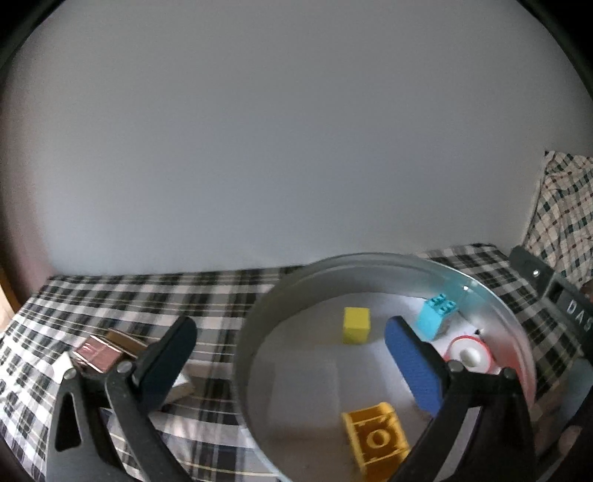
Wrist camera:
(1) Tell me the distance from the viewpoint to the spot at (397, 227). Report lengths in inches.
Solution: 14.0
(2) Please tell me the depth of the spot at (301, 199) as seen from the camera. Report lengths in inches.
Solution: 12.9
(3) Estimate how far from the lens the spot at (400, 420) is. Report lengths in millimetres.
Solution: 133
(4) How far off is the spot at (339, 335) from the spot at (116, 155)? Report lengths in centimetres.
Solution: 42.2
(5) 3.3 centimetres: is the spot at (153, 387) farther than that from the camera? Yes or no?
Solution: Yes
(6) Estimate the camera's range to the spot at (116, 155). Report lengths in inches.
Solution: 10.6
